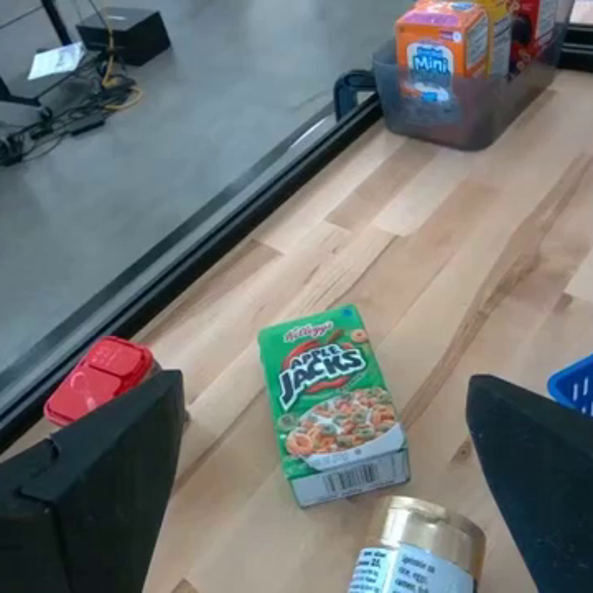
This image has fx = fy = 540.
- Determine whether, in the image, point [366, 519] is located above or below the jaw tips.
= below
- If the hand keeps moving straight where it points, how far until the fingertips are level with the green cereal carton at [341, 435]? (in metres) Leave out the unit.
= 0.177
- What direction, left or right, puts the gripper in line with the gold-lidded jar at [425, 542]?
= right
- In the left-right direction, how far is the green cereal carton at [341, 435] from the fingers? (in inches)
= 1.1 to the right
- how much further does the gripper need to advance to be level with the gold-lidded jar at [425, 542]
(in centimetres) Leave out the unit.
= 10.4
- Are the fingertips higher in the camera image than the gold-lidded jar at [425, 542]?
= yes
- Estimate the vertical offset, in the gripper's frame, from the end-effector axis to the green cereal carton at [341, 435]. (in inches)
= 5.1 down
